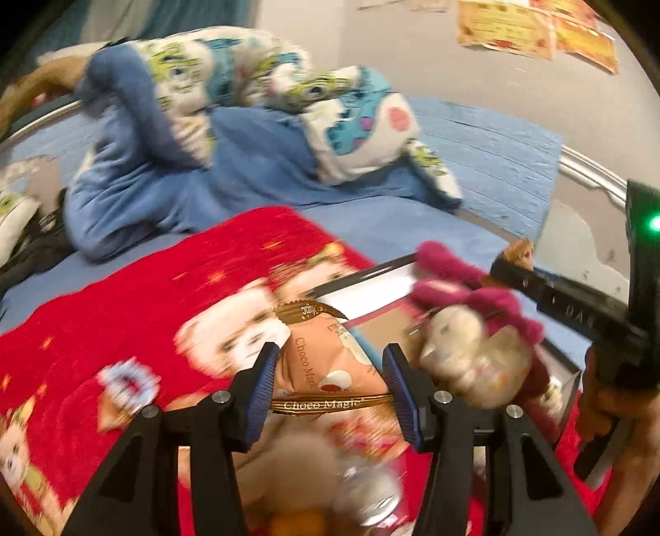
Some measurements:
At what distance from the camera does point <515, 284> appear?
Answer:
roughly 149 millimetres
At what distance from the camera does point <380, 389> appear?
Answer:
roughly 93 millimetres
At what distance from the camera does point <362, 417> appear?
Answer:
roughly 204 millimetres
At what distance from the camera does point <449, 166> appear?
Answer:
roughly 781 millimetres
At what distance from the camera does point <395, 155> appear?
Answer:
roughly 670 millimetres
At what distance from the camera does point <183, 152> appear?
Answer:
roughly 451 millimetres
